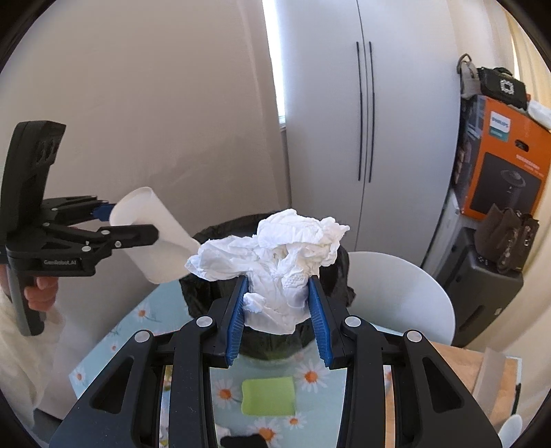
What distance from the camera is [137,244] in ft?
0.479

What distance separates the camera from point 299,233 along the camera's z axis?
0.120 m

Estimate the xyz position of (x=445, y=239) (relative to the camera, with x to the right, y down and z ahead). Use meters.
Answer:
(0.906, 0.056, 0.859)

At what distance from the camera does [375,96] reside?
81.5cm

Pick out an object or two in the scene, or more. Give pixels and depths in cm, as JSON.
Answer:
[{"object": "crumpled white tissue", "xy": [275, 251], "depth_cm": 12.1}, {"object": "green sponge", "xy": [269, 396], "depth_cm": 26.7}, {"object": "white chair", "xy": [395, 296], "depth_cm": 40.9}, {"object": "paper cup", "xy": [172, 253], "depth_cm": 19.7}]

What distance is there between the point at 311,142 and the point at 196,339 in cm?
125.5

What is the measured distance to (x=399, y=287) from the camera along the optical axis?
40.3 cm

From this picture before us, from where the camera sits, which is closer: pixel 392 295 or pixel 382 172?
pixel 392 295

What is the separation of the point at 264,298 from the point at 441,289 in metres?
0.427

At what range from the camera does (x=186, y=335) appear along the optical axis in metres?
0.066

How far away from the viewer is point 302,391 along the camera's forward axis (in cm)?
28.3

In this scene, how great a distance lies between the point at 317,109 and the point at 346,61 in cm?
33.7

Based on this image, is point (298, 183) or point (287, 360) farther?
point (298, 183)

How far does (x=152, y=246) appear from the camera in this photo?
180mm

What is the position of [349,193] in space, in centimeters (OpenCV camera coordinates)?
(45.1, -21.7, 122.5)

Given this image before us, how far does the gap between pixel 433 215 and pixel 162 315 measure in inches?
52.44

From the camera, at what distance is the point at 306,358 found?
33.5 centimetres

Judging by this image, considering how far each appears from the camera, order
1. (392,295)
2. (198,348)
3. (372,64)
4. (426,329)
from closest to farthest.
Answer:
1. (198,348)
2. (426,329)
3. (392,295)
4. (372,64)
